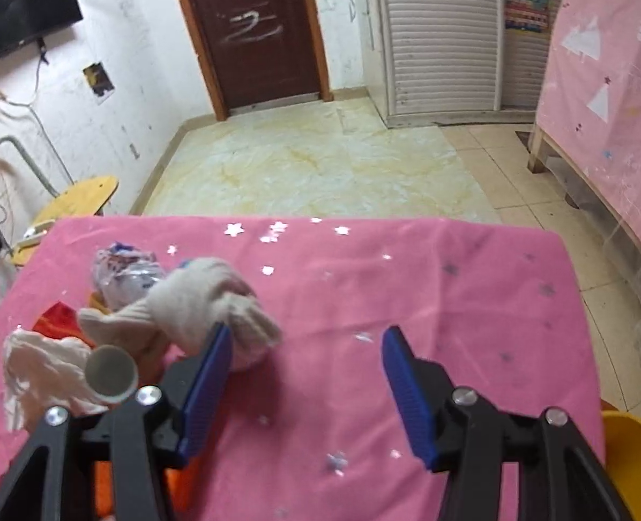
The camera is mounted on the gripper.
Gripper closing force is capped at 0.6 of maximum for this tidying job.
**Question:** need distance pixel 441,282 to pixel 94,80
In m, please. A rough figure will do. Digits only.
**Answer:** 1.8

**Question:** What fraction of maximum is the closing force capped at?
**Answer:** 0.6 of maximum

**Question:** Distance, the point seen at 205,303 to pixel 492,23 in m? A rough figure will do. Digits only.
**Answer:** 2.1

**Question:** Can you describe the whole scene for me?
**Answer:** A gripper with blue pads reaches over a table covered by a pink cloth with shiny star shapes. A pile of mixed items, including crumpled fabric and clear plastic, sits on the left side of the table. Behind it is a tiled room with white walls, a dark door and a louvered cabinet.

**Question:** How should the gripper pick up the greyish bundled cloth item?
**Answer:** Close gently around its thick middle and lift slowly so nearby items aren't dragged along.

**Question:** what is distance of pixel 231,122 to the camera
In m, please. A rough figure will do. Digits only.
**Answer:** 2.3

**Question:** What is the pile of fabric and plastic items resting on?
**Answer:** It is resting on the table covered with the pink cloth.

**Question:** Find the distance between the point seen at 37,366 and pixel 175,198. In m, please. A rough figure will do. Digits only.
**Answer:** 1.8

